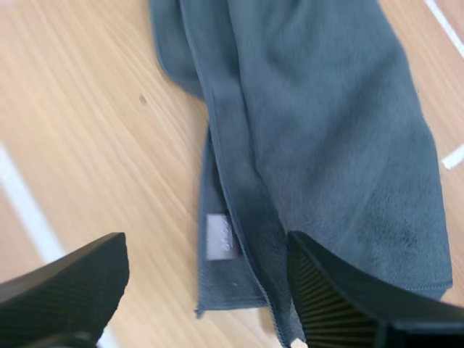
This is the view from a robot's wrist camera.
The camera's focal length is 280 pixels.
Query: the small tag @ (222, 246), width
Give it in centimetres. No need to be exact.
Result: 2 centimetres
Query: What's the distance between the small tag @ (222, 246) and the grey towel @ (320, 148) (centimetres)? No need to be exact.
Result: 10 centimetres
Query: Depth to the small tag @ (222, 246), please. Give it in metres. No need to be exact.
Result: 0.20 metres
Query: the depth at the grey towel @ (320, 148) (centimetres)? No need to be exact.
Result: 22 centimetres
